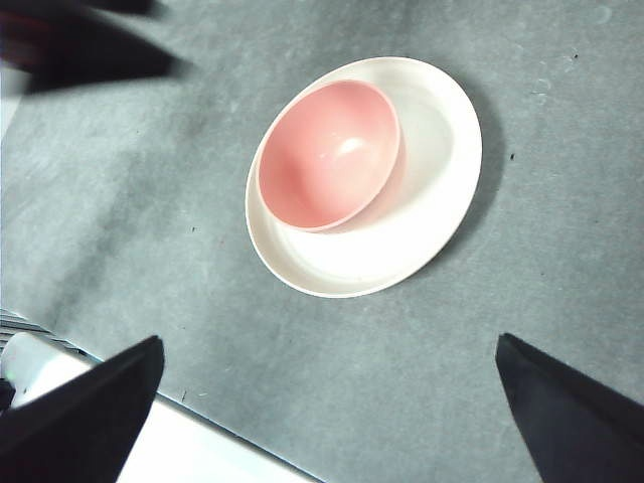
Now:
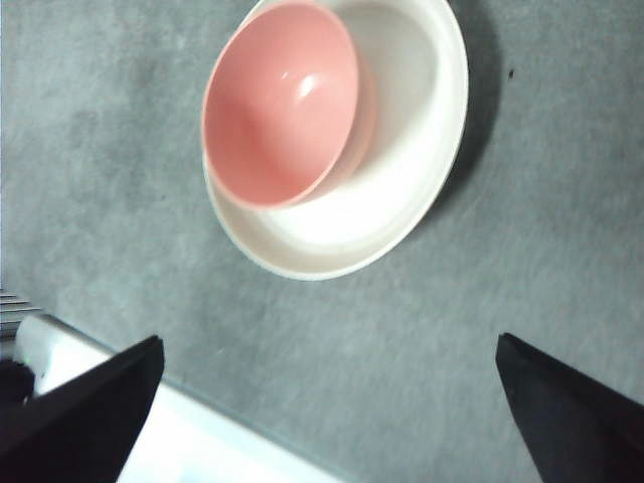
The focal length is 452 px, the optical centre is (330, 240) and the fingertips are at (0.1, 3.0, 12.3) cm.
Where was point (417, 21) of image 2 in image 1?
[439, 111]
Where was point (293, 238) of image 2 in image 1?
[315, 268]
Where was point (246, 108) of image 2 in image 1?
[294, 155]
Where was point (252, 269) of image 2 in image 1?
[271, 294]
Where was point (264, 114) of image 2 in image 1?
[307, 162]
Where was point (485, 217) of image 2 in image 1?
[486, 261]
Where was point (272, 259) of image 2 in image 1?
[295, 281]
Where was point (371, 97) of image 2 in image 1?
[402, 158]
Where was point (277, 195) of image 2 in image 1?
[313, 222]
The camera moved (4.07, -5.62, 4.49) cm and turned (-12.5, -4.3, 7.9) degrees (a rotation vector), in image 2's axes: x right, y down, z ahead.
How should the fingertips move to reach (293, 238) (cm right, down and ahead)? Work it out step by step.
Same point in image 1: (315, 268)
Lens distortion: small
Corrected for the turn = (315, 268) rotated by (12.5, 4.3, -7.9) degrees = (346, 168)
Shift in y = 168 - 238 = -70 px
Pixels from centre = 168 - 240 = -72 px
Depth = (focal length * move down - pixels from centre * move ahead) / shift = (452 * (-5.62) - (-72) * 4.49) / (-70) = (-2540.24 - (-323.28)) / (-70) = -2216.96 / (-70) = 31.7 cm
Right of the camera = (x - centre x) * depth / focal length = (293 - 330) * 31.7 / 452 = -2.6 cm
Down from the camera = (y - centre y) * depth / focal length = (238 - 240) * 31.7 / 452 = -0.1 cm
From the fingertips = (right, down, depth) - fingertips = (-2.6, -0.1, 31.7) - (0.1, 3.0, 12.3) = (-2.7, -3.1, 19.4) cm
Is that point where the fingertips would close? no
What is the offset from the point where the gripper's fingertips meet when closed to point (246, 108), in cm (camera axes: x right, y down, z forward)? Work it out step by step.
Same point in image 1: (294, 155)
Lens distortion: small
Corrected for the turn = (294, 155) rotated by (12.5, 4.3, -7.9) degrees = (308, 52)
Shift in x = 308 - 246 = 62 px
Pixels from centre = 308 - 330 = -22 px
Depth = (focal length * move right - pixels from centre * move ahead) / shift = (452 * 4.07 - (-22) * 4.49) / 62 = (1839.64 - (-98.78)) / 62 = 1938.42 / 62 = 31.3 cm
Right of the camera = (x - centre x) * depth / focal length = (246 - 330) * 31.3 / 452 = -5.8 cm
Down from the camera = (y - centre y) * depth / focal length = (108 - 240) * 31.3 / 452 = -9.1 cm
From the fingertips = (right, down, depth) - fingertips = (-5.8, -9.1, 31.3) - (0.1, 3.0, 12.3) = (-5.9, -12.1, 19.0) cm
Is that point where the fingertips would close? no
